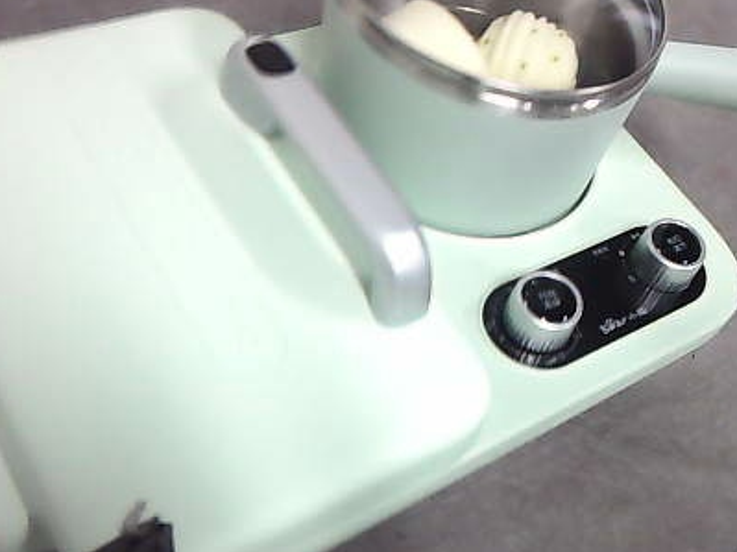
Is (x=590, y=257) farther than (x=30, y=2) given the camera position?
No

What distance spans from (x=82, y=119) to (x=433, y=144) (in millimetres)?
145

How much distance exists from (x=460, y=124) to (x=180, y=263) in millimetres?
126

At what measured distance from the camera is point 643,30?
381 millimetres

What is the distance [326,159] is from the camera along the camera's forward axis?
332mm

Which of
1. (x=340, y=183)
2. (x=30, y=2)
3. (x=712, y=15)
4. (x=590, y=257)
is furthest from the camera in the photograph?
(x=712, y=15)

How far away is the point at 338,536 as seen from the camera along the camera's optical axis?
30.3cm

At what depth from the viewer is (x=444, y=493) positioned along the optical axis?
38.7 centimetres

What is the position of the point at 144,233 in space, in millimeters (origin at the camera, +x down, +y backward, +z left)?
(-16, -340, 86)

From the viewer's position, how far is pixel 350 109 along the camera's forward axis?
15.48 inches

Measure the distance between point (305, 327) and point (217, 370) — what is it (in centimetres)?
3.7

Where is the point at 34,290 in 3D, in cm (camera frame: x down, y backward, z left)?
(0.6, -31.9, 11.9)

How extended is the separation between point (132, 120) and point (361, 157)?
0.346 ft

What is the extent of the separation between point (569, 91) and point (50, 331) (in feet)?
0.71

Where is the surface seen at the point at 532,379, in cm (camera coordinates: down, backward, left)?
(4.5, -36.1, -7.2)

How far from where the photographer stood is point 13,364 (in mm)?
302

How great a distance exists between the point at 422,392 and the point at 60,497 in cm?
12.7

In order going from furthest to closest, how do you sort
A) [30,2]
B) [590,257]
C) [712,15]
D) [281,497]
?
[712,15] → [30,2] → [590,257] → [281,497]

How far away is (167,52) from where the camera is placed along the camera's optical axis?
40.1 centimetres

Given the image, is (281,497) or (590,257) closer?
(281,497)

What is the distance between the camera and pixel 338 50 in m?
0.38

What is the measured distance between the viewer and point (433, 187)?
0.39 meters

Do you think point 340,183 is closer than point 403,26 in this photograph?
Yes
